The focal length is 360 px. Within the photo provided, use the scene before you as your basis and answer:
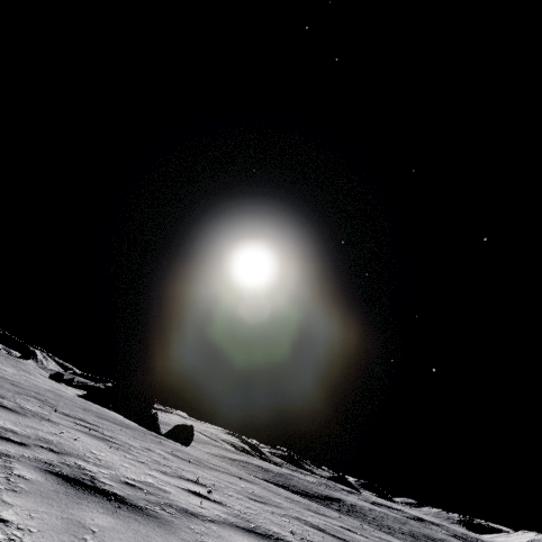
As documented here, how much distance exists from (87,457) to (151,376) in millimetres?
44598

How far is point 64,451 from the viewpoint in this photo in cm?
385

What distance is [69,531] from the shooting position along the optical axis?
6.08ft

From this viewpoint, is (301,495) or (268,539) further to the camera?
(301,495)

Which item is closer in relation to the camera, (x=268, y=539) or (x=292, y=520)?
(x=268, y=539)

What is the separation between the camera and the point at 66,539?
1.75 metres

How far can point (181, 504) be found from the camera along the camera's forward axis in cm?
343

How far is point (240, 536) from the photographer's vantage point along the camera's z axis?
3070 millimetres

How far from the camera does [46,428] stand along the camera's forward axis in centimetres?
491

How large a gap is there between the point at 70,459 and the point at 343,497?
8180cm

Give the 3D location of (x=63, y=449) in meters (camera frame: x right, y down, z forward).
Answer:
(-2.45, 2.11, 3.95)

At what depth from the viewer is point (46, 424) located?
5.32 m

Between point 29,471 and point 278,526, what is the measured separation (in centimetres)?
303

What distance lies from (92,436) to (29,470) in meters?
3.75

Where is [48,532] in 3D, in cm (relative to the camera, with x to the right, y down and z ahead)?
(-119, 140, 175)

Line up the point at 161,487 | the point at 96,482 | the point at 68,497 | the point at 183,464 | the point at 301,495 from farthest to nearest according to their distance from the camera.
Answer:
the point at 301,495, the point at 183,464, the point at 161,487, the point at 96,482, the point at 68,497

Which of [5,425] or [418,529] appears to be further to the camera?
[418,529]

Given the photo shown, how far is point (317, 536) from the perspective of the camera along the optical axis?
4.63 m

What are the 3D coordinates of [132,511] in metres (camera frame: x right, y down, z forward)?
(-1.09, 1.89, 2.61)

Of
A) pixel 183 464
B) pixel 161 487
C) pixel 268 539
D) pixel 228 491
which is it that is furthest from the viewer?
pixel 183 464

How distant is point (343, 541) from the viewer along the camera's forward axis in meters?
5.11

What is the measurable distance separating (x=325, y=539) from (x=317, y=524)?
51.7 inches

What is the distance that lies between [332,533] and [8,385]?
388 inches
